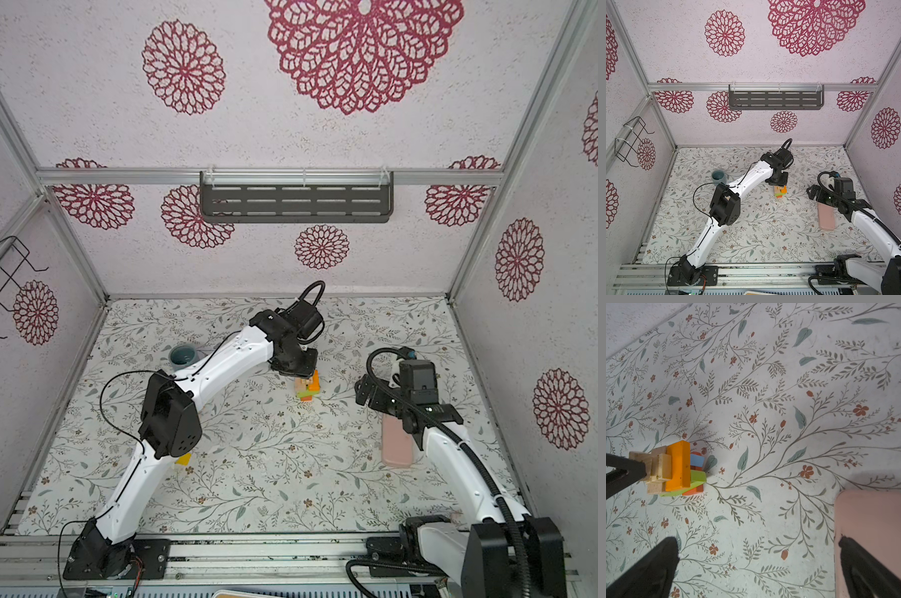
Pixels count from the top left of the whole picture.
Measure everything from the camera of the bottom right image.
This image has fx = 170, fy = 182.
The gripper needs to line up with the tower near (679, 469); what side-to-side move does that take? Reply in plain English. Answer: The arm's lateral step to align the jaws with the tower near (679, 469) is 9.9 cm left.
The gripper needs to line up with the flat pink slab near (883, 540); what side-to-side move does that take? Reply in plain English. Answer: The arm's lateral step to align the jaws with the flat pink slab near (883, 540) is 10.4 cm right.
